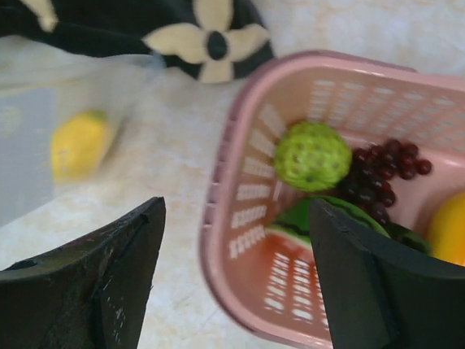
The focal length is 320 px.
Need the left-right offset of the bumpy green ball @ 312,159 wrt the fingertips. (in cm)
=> 6.9 right
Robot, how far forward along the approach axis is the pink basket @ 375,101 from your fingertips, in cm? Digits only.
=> 11.8
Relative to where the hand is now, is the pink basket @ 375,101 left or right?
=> right
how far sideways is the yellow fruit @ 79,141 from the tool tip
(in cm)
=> 18.0 left
